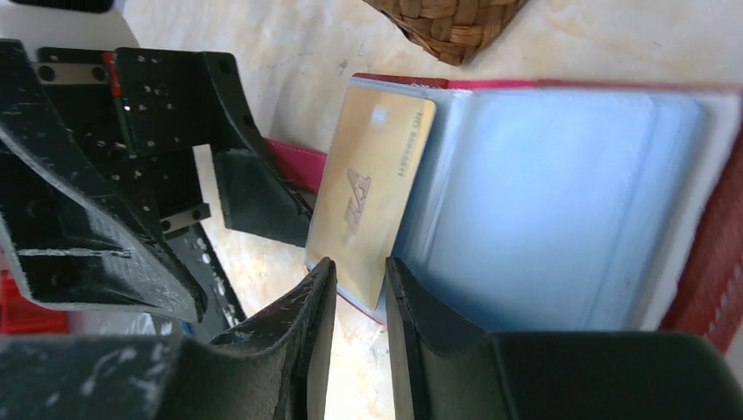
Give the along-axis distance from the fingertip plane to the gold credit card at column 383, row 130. About 4 cm
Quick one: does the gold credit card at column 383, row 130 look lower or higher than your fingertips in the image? Higher
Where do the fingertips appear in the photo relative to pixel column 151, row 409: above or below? Above
